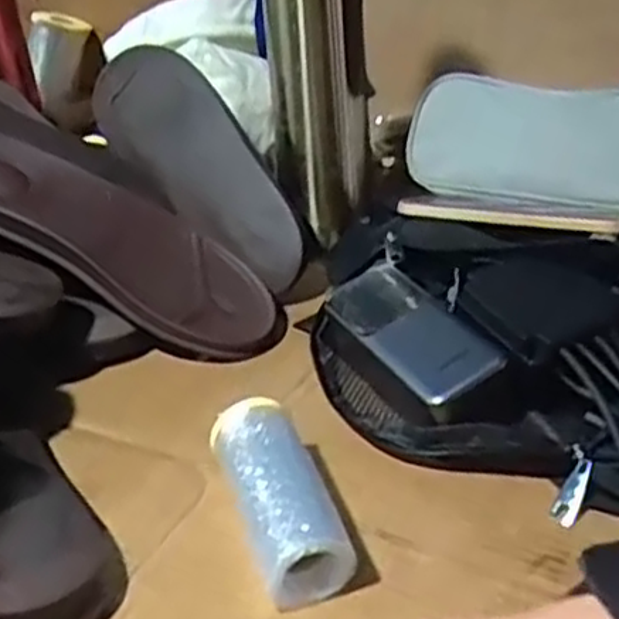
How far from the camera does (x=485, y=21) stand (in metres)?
0.806

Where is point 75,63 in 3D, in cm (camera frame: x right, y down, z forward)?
(-26.6, -28.1, 100.9)

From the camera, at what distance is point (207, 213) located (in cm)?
67.6

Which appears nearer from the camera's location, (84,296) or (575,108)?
(84,296)

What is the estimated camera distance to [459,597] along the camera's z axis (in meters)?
0.434

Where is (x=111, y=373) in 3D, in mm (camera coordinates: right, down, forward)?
(-134, 43, 610)

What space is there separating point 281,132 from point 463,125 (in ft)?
0.500

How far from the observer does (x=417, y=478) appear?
503 mm

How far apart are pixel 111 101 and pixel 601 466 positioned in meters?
0.496

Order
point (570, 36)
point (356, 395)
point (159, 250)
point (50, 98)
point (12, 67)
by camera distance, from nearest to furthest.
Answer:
point (356, 395) < point (159, 250) < point (570, 36) < point (12, 67) < point (50, 98)

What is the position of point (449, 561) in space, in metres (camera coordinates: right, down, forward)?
(0.069, 0.124, 0.451)

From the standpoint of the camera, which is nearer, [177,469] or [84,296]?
[177,469]

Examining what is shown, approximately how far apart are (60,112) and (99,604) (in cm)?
70.8

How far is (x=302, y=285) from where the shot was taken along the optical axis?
0.682 metres

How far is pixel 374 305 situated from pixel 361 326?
0.059ft

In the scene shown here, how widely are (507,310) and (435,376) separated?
0.201ft

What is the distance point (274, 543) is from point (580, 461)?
0.571ft

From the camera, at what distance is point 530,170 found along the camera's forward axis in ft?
2.479

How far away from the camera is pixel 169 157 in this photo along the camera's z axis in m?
0.716

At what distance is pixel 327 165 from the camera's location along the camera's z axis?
719 mm

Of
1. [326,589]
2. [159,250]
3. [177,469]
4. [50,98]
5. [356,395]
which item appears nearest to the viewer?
[326,589]

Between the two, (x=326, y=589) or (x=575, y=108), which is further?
(x=575, y=108)

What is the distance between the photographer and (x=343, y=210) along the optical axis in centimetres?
74.4
